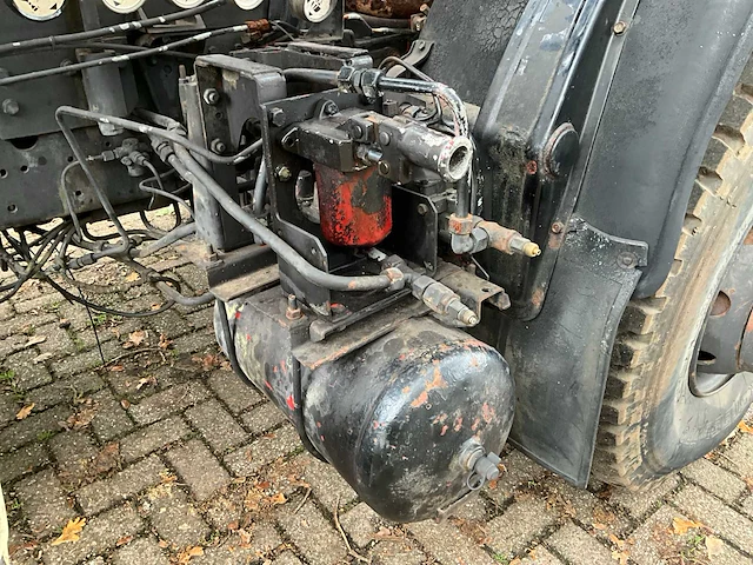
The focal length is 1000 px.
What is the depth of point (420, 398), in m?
1.438
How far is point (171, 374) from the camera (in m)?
2.433
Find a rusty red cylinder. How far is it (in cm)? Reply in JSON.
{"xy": [353, 206], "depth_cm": 148.1}
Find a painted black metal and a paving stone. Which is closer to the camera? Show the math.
Painted black metal: at (379, 398), depth ≈ 144.3 cm
Paving stone: at (121, 485), depth ≈ 205.4 cm
Depths: 144.3 < 205.4
Closer to the camera: painted black metal
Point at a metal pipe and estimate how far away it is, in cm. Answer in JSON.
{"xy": [270, 234], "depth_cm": 149.9}
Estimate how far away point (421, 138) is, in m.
1.340
